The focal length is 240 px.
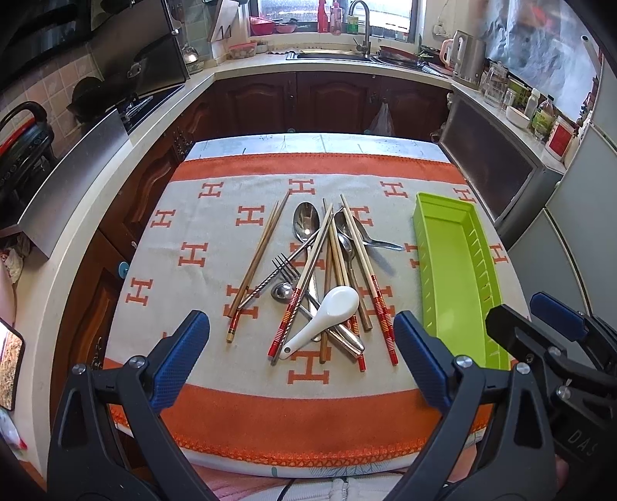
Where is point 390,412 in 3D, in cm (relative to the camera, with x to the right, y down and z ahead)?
(9.9, 19.2, 20.3)

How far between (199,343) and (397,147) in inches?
23.04

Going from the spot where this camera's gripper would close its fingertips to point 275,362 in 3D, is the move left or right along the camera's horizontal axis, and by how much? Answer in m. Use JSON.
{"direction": "left", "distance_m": 0.031}

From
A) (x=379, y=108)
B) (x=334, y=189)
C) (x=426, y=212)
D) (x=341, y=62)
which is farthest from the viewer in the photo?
(x=379, y=108)

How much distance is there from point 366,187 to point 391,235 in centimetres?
11.3

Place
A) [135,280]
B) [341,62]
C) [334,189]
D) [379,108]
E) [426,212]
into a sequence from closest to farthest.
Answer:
1. [135,280]
2. [426,212]
3. [334,189]
4. [341,62]
5. [379,108]

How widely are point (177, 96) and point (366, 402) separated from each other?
0.88m

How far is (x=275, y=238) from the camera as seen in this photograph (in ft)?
1.16

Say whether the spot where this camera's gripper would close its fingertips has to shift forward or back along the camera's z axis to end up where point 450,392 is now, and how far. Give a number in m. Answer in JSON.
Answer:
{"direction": "back", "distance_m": 0.074}

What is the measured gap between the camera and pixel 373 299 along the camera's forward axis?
28.6cm

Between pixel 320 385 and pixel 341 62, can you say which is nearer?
pixel 320 385

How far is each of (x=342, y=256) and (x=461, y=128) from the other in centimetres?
96.1

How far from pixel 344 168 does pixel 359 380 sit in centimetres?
38.0

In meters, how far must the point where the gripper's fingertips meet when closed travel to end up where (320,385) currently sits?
0.16

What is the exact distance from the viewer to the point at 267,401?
0.22 m

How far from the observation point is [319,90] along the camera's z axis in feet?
2.83

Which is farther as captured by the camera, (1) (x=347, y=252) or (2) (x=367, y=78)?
(2) (x=367, y=78)

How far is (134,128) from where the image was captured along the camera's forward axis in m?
0.45

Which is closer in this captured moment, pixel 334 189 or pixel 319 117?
pixel 334 189

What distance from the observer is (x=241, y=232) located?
36.2 centimetres

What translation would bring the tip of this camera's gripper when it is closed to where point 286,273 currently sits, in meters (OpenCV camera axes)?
(-0.021, 0.007, 0.182)

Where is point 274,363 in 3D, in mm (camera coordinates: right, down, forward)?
(-32, 139, 246)

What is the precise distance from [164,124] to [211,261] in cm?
43.3

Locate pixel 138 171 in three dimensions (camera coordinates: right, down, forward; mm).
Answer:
(-375, -160, 430)

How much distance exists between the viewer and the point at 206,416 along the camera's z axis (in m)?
0.20

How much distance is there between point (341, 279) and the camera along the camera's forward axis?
0.30 m

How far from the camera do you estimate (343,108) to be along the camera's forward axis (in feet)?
3.06
